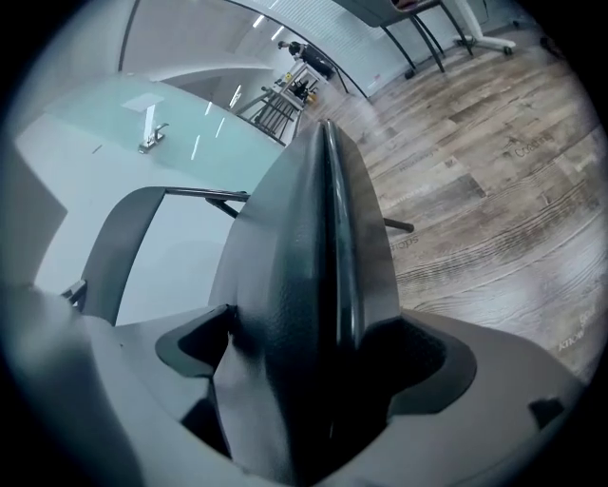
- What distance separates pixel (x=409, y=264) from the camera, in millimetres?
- 352 mm
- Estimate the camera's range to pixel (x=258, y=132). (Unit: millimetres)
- 1119 mm
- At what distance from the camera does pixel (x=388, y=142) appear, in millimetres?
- 554 mm
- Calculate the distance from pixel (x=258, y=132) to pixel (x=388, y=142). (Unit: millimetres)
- 1136 mm
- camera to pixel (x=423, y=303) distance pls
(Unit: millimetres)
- 288 mm
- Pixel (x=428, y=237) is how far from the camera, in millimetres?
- 331 mm
